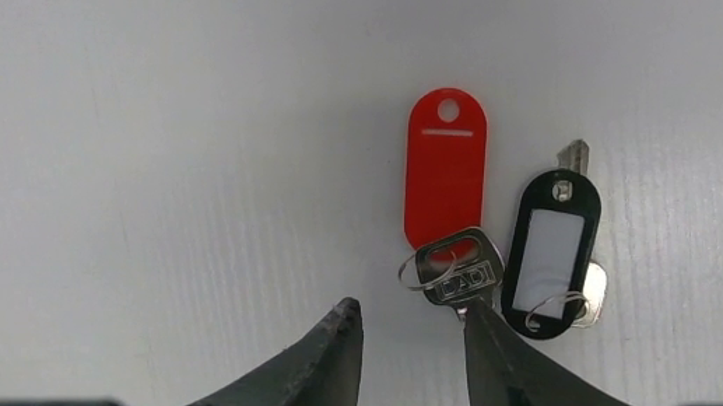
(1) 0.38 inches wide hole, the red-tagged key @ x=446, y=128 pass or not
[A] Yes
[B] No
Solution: B
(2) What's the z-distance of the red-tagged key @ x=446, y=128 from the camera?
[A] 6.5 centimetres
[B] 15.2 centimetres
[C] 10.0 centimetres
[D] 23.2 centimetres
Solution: B
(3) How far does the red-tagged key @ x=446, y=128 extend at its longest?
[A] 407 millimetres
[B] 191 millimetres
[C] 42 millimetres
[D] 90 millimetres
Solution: C
